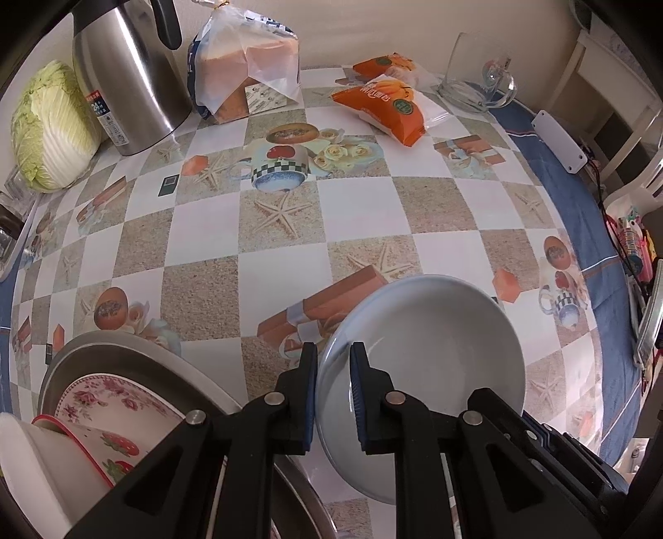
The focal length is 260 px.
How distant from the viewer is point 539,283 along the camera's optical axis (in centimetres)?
18.0

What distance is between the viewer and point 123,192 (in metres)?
0.20

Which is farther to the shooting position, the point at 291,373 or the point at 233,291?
the point at 233,291

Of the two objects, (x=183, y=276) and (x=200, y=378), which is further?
(x=183, y=276)

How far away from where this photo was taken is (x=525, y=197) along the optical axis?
214 millimetres

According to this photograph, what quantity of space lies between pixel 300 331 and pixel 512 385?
139 mm

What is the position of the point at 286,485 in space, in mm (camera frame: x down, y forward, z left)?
(86, 83, 19)

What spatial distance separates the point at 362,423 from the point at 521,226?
24.6 cm

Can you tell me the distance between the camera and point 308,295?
173 mm

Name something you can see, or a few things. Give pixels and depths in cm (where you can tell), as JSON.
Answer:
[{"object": "white bowl", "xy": [435, 332], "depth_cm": 13.7}, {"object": "glass mug", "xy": [477, 79]}, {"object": "pale bowl", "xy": [427, 353], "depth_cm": 13.7}, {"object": "steel flask", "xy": [129, 79]}]

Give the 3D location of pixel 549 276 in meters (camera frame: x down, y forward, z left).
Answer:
(-0.008, 0.182, -0.217)

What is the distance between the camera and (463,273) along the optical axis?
0.593ft

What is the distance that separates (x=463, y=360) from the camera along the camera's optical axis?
0.13 meters

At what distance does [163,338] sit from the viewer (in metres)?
0.16

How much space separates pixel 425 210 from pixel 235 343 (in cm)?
18.2

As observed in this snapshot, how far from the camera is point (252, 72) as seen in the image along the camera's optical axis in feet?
0.58

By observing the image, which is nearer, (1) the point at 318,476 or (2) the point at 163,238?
(1) the point at 318,476

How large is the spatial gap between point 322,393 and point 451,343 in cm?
8.1
